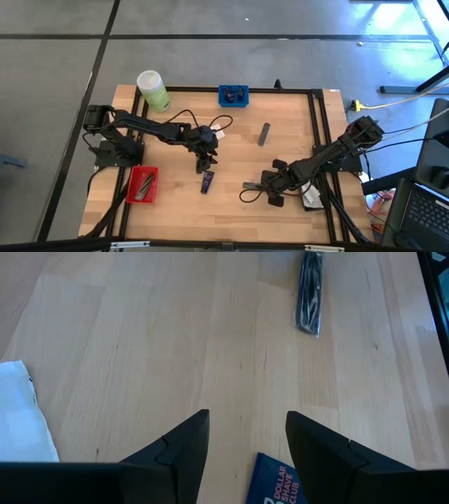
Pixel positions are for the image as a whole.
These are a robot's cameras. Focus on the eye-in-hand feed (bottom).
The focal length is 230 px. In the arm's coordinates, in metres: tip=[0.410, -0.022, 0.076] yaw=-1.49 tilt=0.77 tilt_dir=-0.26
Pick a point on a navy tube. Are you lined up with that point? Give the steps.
Navy tube: pixel (277, 487)
Spot straight below the gripper: (209, 439)
Gap right in the image ≈ 0.053 m
Gap up in the image ≈ -0.036 m
Image right, in the arm's axes = (cos(yaw), sin(yaw)) = (cos(-1.49), sin(-1.49)) = (0.081, -0.997)
Image up, in the arm's axes = (-sin(yaw), cos(yaw)) = (0.997, 0.081)
Move = gap right × image right + gap up × image up = 0.053 × (0.081, -0.997) + (-0.036) × (0.997, 0.081) = (-0.032, -0.056) m
Goal = tip + move = (0.410, -0.022) + (-0.032, -0.056) = (0.378, -0.078) m
Length of the move = √((-0.032)² + (-0.056)²) = 0.064 m
Lined up (within 0.02 m)? 0.064 ≥ 0.02, so no
